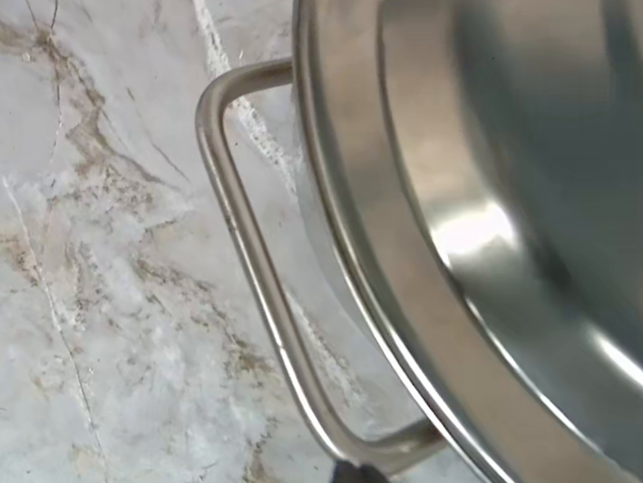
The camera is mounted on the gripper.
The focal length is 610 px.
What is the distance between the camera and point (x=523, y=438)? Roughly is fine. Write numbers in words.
sixteen centimetres
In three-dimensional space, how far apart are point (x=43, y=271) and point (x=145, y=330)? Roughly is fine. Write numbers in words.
six centimetres
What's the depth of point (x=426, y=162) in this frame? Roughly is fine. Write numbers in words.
sixteen centimetres
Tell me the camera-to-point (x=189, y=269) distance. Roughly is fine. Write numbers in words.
thirty-two centimetres
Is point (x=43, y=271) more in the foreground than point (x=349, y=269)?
no
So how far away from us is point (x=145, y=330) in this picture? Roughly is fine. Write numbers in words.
thirty-two centimetres
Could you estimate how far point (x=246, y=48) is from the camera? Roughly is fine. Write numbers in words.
thirty-three centimetres
